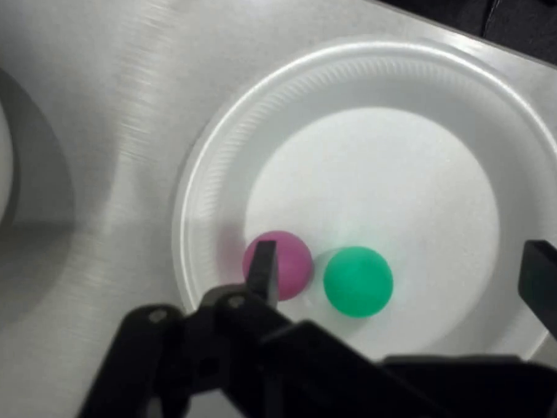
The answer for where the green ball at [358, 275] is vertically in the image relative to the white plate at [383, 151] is down.
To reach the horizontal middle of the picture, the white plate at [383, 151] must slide left.
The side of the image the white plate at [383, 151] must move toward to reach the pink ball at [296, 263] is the left.
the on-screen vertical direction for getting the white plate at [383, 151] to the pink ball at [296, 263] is down
